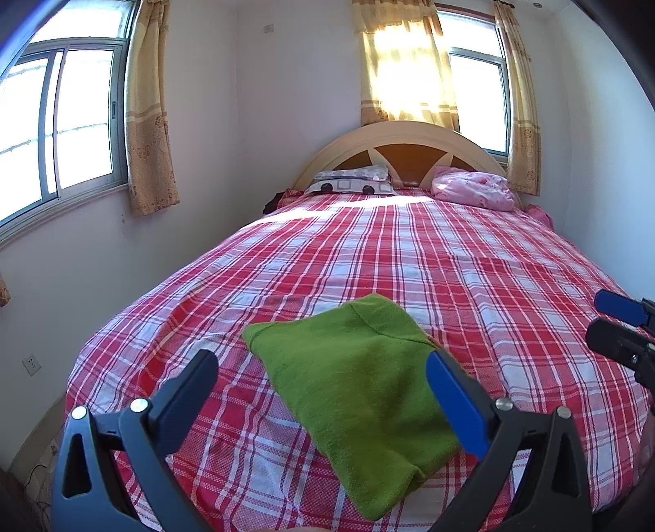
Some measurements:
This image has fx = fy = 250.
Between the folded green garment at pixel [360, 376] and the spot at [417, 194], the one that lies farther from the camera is the spot at [417, 194].
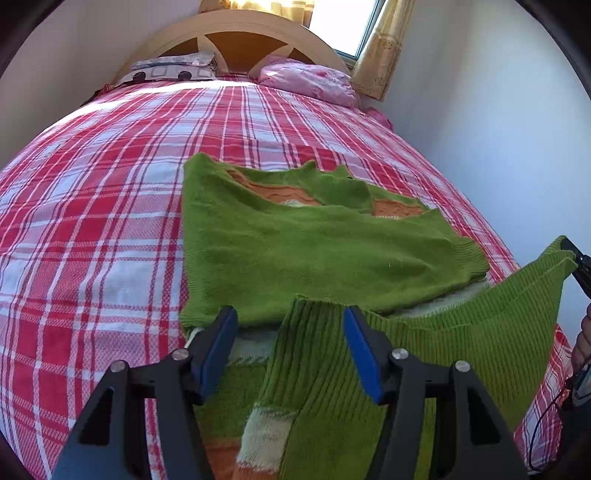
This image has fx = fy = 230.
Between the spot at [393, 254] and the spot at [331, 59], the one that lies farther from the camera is the spot at [331, 59].
